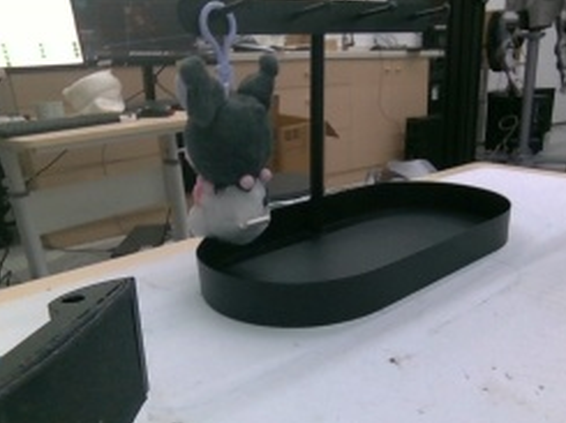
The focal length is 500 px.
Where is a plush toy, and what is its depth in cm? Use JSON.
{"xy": [229, 123], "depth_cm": 32.5}
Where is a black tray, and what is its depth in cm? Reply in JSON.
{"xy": [354, 248], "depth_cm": 42.9}
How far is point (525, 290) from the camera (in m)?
0.348
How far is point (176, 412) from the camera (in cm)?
23.6
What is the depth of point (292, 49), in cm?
289.8
